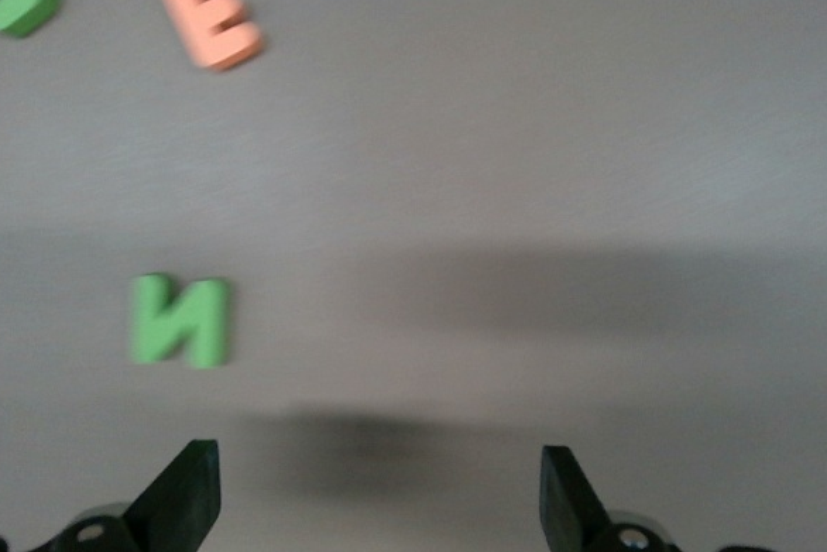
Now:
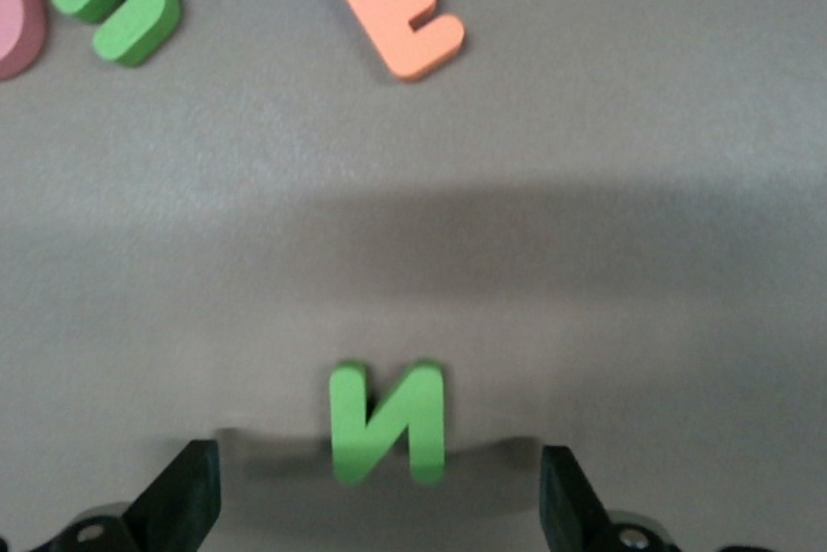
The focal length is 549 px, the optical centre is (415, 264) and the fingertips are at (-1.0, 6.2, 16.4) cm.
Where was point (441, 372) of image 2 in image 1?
[226, 285]
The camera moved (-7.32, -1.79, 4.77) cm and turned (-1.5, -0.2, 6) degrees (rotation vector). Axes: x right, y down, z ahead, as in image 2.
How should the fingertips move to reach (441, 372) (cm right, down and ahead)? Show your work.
Match in image 1: (226, 285)
Lens distortion: small
With the camera's turn undone = (226, 285) rotated by (1.5, 0.2, -6) degrees = (231, 290)
Disparity in x = 231 - 441 = -210 px
Pixels from centre = 231 - 415 = -184 px
Depth = (focal length · move right - pixels from centre · move ahead) / disparity = (549 · (-7.32) - (-184) · 4.77) / (-210) = (-4018.68 - (-877.68)) / (-210) = -3141 / (-210) = 15.0 cm
Right of the camera = (x - centre x) · depth / focal length = (441 - 415) · 15.0 / 549 = 0.7 cm
Down from the camera = (y - centre y) · depth / focal length = (372 - 264) · 15.0 / 549 = 3.0 cm
From the fingertips = (right, down, depth) - fingertips = (0.7, 3.0, 15.0) - (-1.0, 6.2, 16.4) = (1.7, -3.2, -1.4) cm
Would closing now pinch that exact spot? no
